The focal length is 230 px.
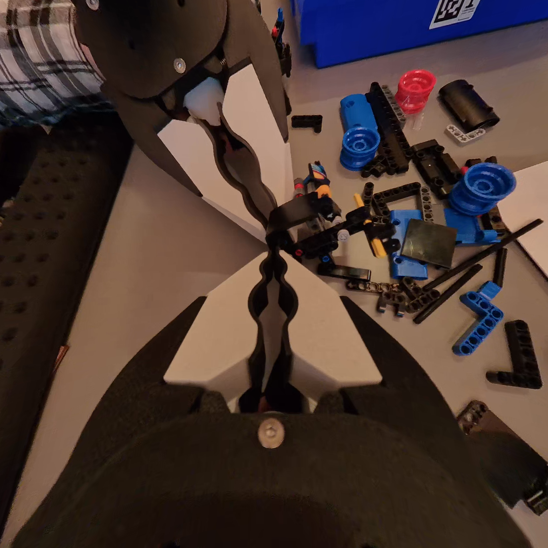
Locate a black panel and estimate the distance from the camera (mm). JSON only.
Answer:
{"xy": [428, 243], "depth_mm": 166}

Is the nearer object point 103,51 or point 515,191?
point 103,51

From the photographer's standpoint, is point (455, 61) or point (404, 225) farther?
point (455, 61)

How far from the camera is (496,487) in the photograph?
0.12m

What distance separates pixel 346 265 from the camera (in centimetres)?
18.1

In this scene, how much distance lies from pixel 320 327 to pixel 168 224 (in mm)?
193

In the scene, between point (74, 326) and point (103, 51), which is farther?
point (74, 326)

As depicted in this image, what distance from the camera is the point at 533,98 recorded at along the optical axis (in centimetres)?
20.9

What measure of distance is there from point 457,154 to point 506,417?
202 mm

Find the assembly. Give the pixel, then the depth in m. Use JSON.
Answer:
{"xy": [323, 237], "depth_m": 0.139}

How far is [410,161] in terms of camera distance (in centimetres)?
20.5

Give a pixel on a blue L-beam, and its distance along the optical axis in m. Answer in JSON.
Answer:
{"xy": [480, 323], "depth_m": 0.146}

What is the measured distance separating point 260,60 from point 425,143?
0.16 meters

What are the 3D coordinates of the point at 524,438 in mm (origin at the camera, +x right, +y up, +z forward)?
(142, -93, 130)

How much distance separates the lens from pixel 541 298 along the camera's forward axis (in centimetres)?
15.3

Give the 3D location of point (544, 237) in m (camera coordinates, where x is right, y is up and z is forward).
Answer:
(0.192, 0.026, 0.163)

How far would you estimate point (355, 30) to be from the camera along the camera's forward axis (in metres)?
0.23

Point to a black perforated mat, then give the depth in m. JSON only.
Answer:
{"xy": [44, 237], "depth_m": 0.205}

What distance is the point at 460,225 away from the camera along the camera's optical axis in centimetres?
17.6

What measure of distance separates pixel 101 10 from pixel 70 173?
175 millimetres

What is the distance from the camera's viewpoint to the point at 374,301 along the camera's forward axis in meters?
0.17

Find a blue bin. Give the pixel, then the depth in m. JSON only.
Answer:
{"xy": [415, 29], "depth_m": 0.238}
